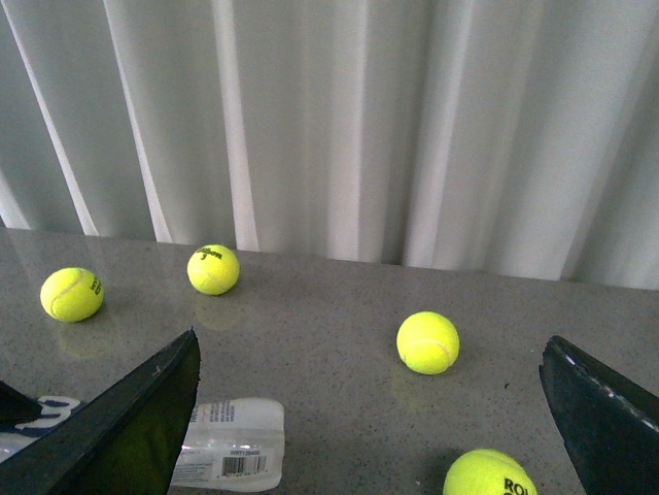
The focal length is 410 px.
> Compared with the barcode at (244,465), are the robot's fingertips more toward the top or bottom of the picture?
top
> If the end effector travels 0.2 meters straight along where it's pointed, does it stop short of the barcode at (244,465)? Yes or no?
no
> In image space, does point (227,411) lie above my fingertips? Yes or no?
no
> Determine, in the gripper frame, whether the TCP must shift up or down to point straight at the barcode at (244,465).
down
